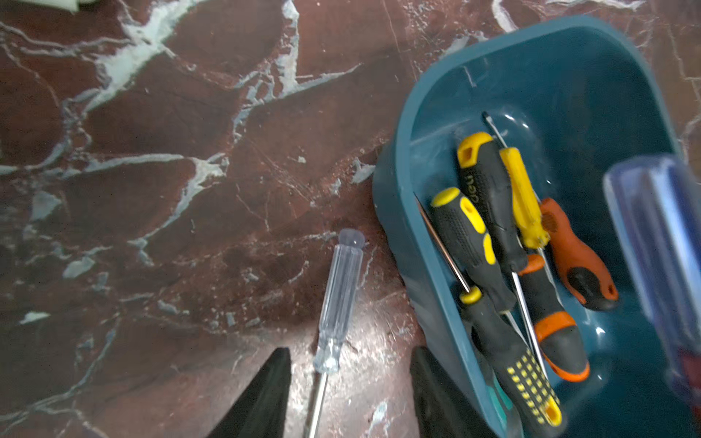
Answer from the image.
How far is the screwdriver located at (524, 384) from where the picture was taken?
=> 148 millimetres
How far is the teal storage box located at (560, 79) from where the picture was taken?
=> 150 millimetres
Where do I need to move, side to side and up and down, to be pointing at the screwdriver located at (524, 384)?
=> Right 106 millimetres, down 63 millimetres
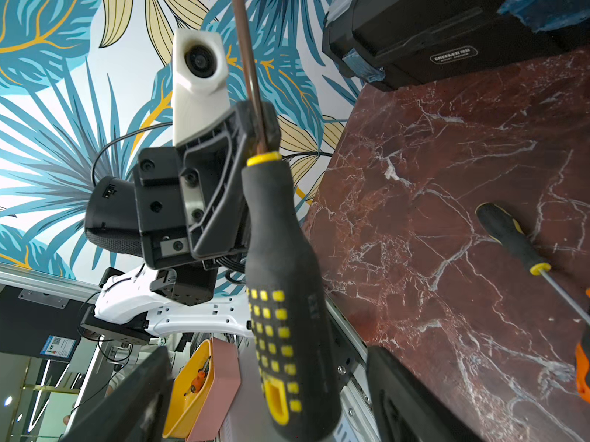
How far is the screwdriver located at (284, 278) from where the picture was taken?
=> 79 millimetres
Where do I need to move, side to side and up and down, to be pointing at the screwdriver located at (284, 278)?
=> Right 5 millimetres, up 36 millimetres
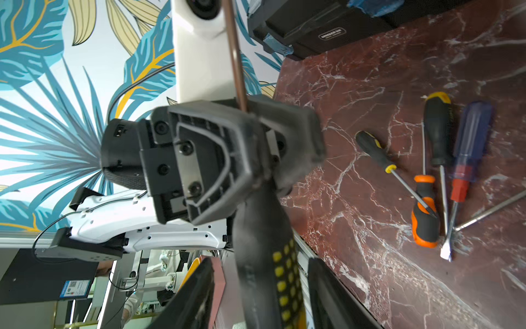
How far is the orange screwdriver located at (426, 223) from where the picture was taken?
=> 215 millimetres
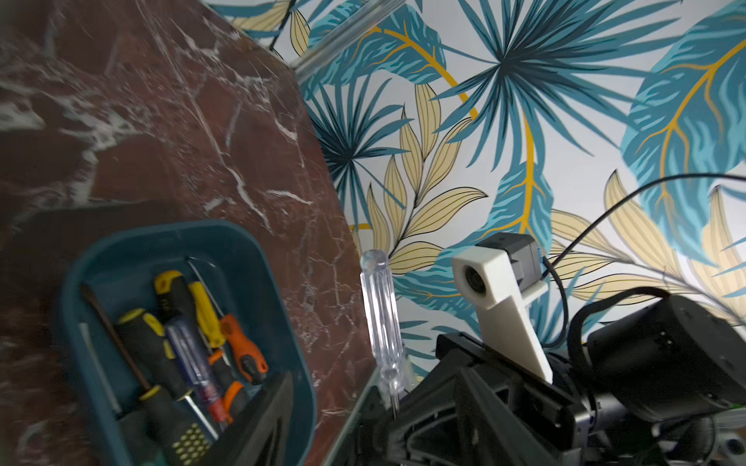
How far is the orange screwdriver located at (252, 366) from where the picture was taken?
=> 292 millimetres
